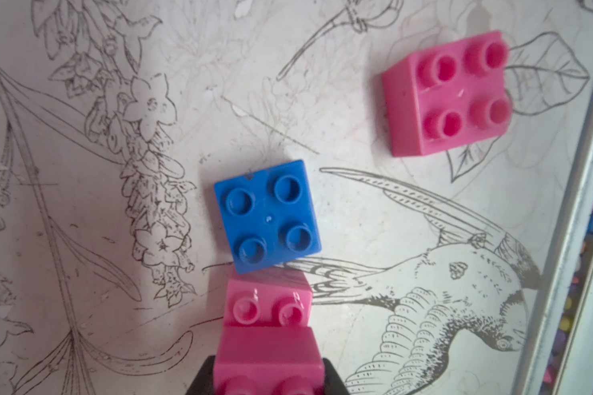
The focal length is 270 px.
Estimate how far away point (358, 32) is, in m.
0.102
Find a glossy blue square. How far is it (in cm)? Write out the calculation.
Location: (264, 200)
Edge pixels: (258, 172), (281, 262)
Size in the image = √((281 - 258)² + (262 - 172)²) = 93 px
True size ≈ 3.1 cm
Depth = focal length · true size / size in the image = 270 · 3.1 / 93 = 9.0 cm
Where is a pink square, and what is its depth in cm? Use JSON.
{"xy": [270, 294], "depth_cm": 9.1}
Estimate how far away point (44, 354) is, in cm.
11.7
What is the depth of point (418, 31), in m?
0.103
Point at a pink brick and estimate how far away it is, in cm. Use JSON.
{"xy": [448, 103], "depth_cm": 9.0}
